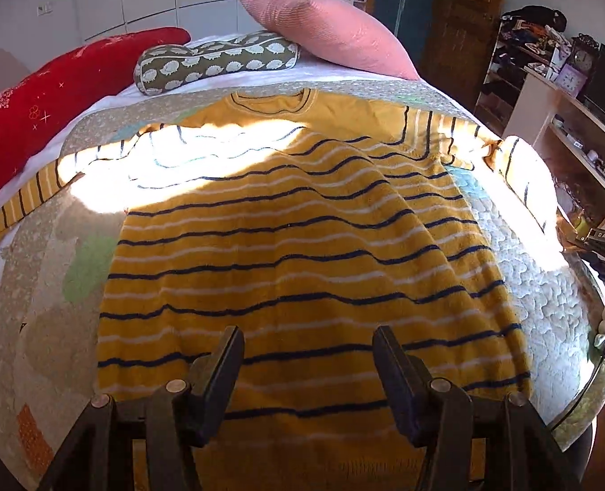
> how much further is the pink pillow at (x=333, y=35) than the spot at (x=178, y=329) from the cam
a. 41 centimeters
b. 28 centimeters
b
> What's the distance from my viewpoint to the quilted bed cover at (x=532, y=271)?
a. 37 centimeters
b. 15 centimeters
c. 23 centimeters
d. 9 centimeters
c
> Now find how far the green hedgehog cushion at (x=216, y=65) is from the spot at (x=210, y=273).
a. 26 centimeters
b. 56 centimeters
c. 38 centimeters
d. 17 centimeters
b
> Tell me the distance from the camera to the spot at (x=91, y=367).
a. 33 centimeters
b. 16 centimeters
b
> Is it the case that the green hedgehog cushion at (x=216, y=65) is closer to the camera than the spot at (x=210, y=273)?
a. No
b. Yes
a
